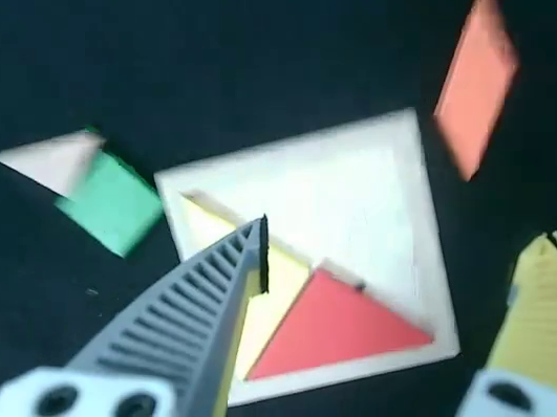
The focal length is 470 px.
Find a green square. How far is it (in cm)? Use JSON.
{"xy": [115, 206], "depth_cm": 21.8}
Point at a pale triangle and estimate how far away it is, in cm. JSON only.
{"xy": [55, 162], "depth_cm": 21.5}
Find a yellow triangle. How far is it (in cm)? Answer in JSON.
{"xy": [287, 272], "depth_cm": 23.0}
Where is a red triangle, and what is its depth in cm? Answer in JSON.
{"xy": [335, 325], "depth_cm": 23.6}
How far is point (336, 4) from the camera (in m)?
0.197
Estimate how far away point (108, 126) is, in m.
0.212
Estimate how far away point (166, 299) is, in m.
0.096
